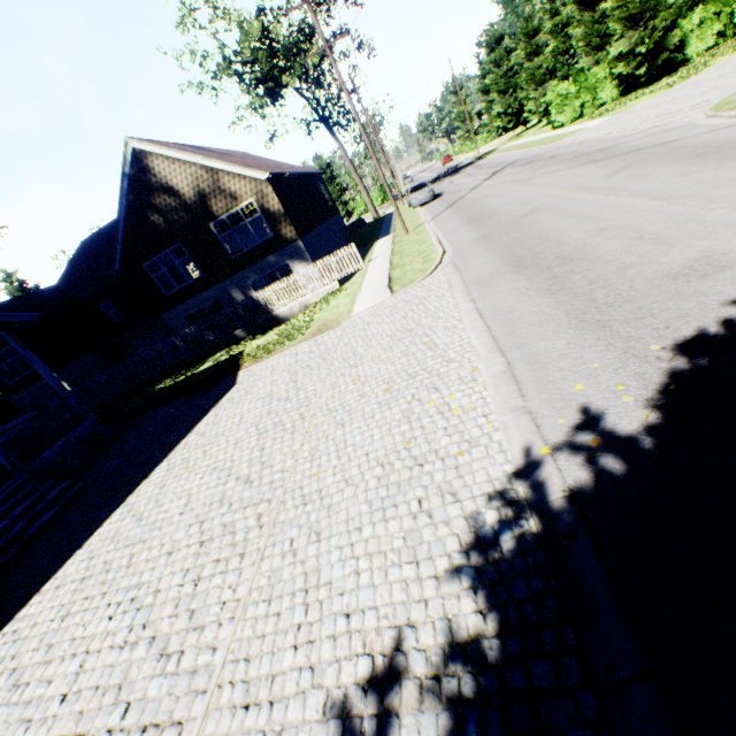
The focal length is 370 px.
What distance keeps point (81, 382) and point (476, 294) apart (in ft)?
97.9

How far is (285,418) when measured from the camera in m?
7.58

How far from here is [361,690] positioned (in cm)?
272

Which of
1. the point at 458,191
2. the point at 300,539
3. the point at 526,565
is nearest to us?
the point at 526,565

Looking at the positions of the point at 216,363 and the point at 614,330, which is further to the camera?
the point at 216,363

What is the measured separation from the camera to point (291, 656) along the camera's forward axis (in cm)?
321

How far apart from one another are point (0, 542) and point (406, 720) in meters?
10.3

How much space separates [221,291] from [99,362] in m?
14.6

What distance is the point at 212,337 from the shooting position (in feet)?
67.1

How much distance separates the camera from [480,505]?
361 centimetres

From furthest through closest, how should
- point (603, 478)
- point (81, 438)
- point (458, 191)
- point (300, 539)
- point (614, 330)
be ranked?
1. point (458, 191)
2. point (81, 438)
3. point (614, 330)
4. point (300, 539)
5. point (603, 478)

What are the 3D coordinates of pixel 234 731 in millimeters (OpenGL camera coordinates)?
(-1067, -2898, -2930)

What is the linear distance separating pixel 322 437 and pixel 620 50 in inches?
1359

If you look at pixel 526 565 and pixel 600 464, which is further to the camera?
pixel 600 464

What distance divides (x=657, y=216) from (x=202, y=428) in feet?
36.7

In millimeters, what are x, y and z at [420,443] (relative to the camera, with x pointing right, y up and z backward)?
(680, -979, -4781)

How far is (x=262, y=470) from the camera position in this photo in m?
6.21

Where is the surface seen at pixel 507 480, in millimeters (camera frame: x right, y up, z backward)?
(1412, -1133, -3719)

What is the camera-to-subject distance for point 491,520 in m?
3.42

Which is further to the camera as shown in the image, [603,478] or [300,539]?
[300,539]

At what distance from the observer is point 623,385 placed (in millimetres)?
4031

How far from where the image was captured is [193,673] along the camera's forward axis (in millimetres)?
3576

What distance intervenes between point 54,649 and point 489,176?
29507 mm
